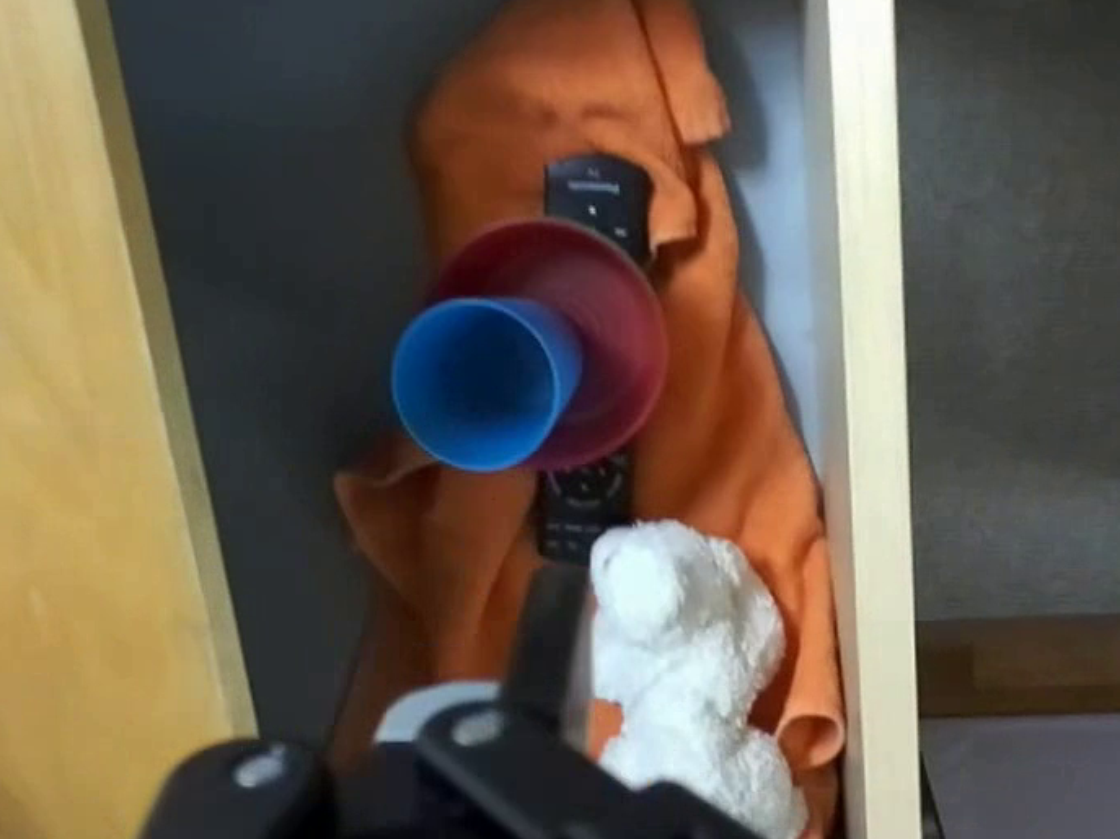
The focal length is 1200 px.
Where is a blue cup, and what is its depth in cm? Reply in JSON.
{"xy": [488, 349], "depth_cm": 57.5}
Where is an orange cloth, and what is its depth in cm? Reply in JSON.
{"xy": [582, 75], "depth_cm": 57.6}
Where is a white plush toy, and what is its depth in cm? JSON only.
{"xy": [683, 605], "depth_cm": 58.6}
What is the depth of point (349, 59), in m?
0.616
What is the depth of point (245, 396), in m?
0.676
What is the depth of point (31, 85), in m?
0.402
